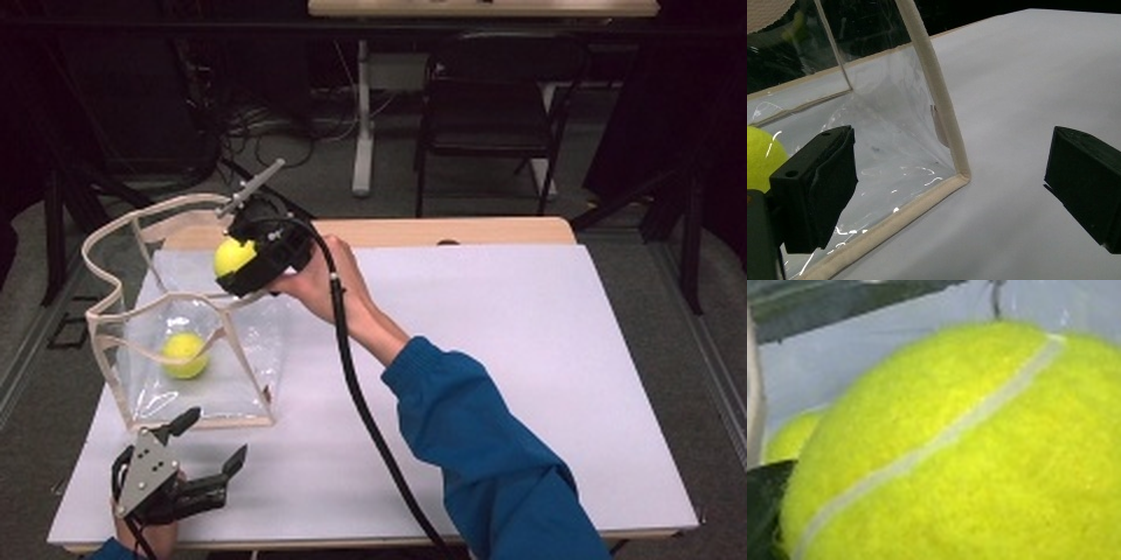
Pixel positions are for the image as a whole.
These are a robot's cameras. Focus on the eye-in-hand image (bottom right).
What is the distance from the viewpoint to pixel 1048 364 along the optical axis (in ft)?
0.24

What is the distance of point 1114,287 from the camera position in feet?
1.44

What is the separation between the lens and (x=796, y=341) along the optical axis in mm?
400

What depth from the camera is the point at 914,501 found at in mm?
68

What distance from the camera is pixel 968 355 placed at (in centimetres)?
7.8

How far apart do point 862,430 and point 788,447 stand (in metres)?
0.22

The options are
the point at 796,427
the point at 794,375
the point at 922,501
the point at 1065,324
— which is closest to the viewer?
the point at 922,501

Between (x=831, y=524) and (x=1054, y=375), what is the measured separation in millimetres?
32

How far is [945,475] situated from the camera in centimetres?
6.7

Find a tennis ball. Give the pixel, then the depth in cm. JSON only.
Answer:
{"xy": [1016, 558], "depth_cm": 6.4}

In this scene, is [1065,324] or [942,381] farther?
[1065,324]

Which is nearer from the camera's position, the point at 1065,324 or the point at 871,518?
the point at 871,518

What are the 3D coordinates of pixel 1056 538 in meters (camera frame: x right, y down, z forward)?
(0.013, 0.013, 0.065)

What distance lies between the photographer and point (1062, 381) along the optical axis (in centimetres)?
7.3

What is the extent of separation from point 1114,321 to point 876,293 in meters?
0.16

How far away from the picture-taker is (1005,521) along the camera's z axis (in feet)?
0.21

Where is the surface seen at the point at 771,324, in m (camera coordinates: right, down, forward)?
(-0.101, -0.059, 0.392)

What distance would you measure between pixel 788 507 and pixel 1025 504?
33 mm
